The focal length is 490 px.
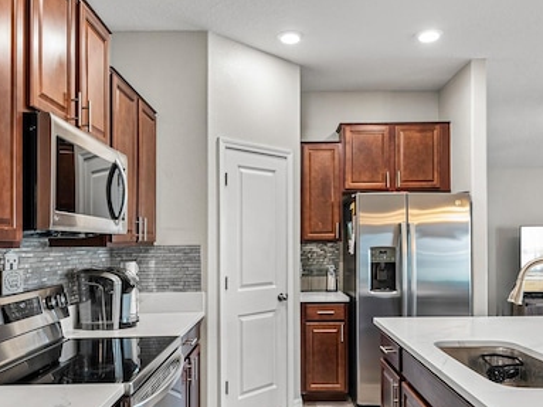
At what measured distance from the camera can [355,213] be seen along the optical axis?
13.2 feet

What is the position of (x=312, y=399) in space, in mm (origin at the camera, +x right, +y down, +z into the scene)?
(352, 1685, 4126)

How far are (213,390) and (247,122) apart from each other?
1.93 m

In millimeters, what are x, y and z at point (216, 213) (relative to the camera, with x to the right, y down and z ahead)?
(-385, 74, 3400)

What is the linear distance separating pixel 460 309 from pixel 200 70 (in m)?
2.67

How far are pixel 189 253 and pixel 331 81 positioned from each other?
2.15 m

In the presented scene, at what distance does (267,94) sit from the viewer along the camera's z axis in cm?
386

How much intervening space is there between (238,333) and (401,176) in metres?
2.06

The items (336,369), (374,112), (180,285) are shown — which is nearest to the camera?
(180,285)

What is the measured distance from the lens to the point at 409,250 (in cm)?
390

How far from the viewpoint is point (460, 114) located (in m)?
4.24

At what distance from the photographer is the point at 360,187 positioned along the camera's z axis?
4457 mm

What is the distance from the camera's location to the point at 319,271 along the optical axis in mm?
4865

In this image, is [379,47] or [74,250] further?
[379,47]

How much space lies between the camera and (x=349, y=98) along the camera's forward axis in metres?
4.84

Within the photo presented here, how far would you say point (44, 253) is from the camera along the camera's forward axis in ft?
7.61

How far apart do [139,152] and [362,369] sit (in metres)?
2.45

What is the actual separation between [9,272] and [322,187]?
9.90 ft

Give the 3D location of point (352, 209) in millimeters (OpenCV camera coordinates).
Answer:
(668, 55, 4142)

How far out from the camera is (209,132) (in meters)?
3.42

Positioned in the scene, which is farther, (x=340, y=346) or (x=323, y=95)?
(x=323, y=95)

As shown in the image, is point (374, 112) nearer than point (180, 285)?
No

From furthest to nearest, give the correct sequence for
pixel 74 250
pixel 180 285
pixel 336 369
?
pixel 336 369 → pixel 180 285 → pixel 74 250
